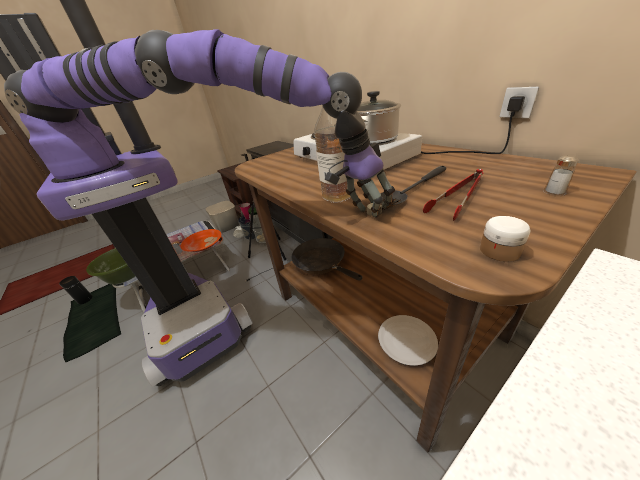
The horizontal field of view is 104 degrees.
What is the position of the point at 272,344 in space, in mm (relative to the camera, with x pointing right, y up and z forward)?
(-228, -502, 1214)

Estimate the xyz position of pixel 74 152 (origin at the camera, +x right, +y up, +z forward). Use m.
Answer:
(-0.583, 0.208, 0.600)

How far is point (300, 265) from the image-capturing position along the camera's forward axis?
1.327m

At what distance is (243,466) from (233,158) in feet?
9.999

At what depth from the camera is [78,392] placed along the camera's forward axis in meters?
1.132

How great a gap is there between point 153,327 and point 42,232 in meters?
2.664

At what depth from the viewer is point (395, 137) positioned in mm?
863

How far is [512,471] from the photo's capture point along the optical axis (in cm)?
10.7

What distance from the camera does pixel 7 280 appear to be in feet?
6.473

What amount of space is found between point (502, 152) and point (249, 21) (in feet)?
5.958

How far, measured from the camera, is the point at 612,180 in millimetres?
617

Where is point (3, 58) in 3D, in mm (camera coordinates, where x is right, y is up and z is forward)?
(-795, 456, 634)

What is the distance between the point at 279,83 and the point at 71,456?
1447mm

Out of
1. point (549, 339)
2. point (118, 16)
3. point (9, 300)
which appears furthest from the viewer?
point (118, 16)

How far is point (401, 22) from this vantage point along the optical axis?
95.3cm

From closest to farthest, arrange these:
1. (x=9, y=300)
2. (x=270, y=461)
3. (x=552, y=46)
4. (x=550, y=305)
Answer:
(x=552, y=46) → (x=270, y=461) → (x=550, y=305) → (x=9, y=300)

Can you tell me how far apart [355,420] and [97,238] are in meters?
2.759

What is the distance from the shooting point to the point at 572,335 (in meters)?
0.152

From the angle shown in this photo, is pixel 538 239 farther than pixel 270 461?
No

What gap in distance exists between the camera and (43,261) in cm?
215.1

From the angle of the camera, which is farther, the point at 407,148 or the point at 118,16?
the point at 118,16

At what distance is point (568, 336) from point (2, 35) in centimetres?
118.2

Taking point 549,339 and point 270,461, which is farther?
point 270,461
